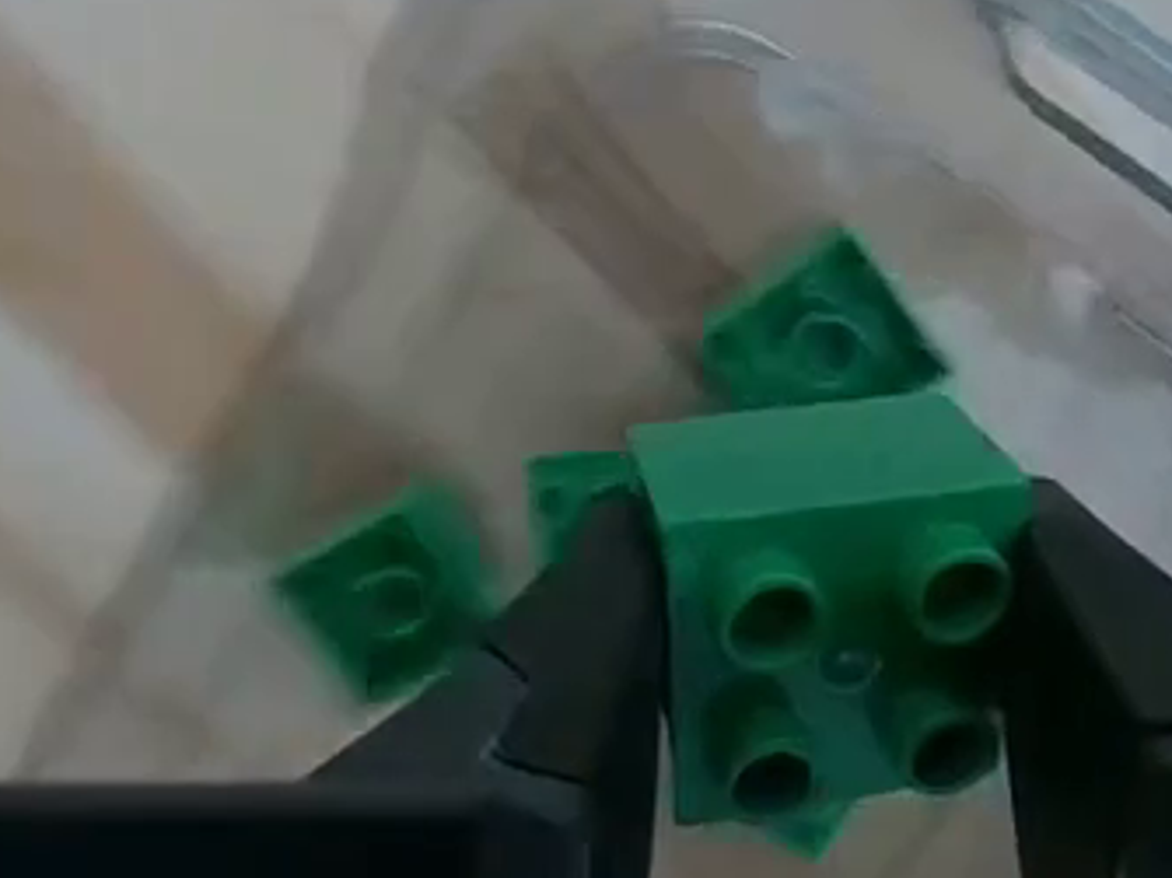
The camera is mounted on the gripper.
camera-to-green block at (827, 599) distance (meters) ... 0.088
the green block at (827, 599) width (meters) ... 0.025
